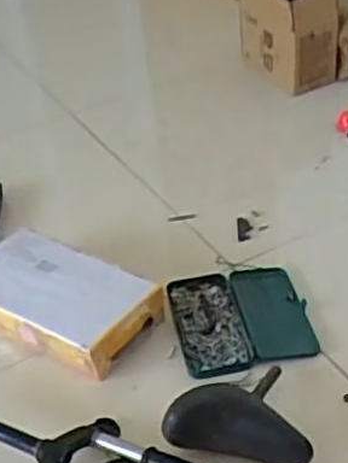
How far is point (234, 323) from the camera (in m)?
1.405
